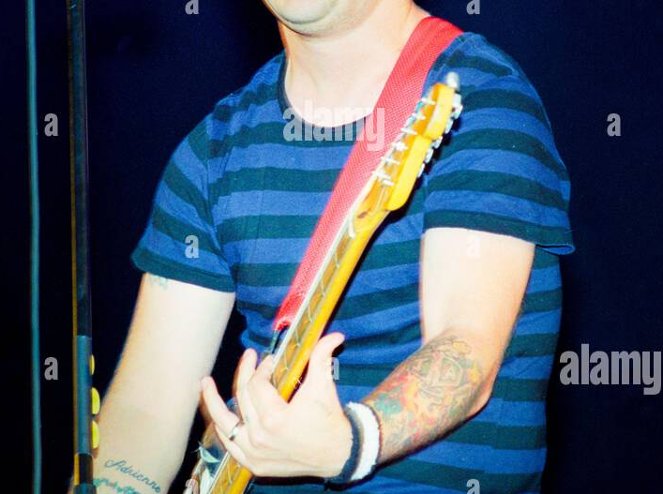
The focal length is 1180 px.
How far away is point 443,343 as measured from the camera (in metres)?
2.22

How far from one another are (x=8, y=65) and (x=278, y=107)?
59 cm

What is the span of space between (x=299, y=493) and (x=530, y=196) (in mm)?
741

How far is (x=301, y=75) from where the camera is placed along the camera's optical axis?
93.7 inches

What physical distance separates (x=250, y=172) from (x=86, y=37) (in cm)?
45

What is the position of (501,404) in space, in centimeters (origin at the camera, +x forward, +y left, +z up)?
(233, -33, -31)

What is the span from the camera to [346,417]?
2.17 m

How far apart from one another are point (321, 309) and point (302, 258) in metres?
0.12

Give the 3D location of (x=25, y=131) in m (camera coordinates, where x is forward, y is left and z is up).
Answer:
(2.46, 0.64, 0.24)

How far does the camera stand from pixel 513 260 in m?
2.27

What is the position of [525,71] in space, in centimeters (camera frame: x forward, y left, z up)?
(239, -40, 36)

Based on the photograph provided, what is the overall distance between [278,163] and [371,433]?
1.86ft

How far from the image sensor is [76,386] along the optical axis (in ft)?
7.15

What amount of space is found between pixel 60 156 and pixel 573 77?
3.54ft

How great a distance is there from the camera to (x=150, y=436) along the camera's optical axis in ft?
7.85

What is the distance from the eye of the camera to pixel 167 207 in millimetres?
2438

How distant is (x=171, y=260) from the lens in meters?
2.42

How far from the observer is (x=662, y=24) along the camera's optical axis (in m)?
2.40
